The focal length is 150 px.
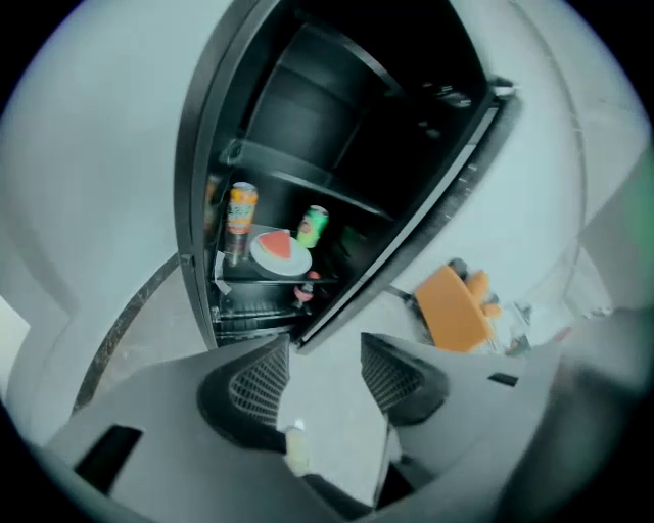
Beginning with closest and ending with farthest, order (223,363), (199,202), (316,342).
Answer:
(223,363) → (199,202) → (316,342)

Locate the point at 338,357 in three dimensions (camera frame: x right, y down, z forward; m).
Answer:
(0.058, 0.486, 0.710)

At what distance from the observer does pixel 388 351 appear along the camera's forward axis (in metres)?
0.079

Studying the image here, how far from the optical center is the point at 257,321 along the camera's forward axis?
49.9 centimetres

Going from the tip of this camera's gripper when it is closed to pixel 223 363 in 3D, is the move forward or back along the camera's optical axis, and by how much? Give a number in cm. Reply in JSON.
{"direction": "back", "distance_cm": 5.1}

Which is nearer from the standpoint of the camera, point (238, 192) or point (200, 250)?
point (200, 250)

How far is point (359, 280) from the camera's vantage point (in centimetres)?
36.5

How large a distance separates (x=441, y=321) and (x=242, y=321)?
1.237 meters

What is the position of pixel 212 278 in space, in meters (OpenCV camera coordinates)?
(-0.204, 0.030, 0.236)

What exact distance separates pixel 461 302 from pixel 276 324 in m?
1.165

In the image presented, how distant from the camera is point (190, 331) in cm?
46.1

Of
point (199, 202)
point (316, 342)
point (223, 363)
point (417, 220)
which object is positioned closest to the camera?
point (223, 363)

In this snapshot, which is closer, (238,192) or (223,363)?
(223,363)

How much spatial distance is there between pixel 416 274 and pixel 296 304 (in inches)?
39.94

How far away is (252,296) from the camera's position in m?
0.490

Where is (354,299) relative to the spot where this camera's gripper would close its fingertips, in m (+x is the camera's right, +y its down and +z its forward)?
(0.061, 0.045, 0.279)

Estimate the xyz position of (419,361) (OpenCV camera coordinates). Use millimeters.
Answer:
(45, 49, 62)

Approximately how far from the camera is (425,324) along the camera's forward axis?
1.072 metres

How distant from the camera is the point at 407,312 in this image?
1.201 meters

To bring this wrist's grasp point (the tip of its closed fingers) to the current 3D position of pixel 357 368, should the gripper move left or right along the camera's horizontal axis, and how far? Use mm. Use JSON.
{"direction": "right", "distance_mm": 147}

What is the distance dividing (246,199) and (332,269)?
0.932 feet

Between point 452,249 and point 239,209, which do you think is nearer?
point 239,209

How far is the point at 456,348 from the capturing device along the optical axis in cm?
76.3

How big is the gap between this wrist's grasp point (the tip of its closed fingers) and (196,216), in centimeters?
17.6

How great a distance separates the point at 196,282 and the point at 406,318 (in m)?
1.344

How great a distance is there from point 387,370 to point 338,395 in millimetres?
743

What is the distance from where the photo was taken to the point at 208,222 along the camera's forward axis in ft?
0.535
